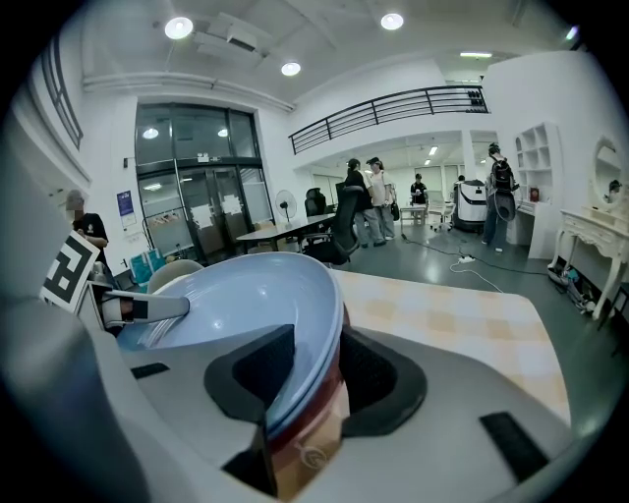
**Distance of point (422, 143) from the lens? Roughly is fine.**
about 315 cm

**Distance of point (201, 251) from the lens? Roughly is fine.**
about 306 cm

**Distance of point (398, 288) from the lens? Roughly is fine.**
about 20 cm

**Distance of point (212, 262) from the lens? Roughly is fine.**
about 329 cm

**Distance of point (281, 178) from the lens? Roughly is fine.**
about 456 cm

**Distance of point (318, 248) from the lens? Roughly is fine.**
about 142 cm

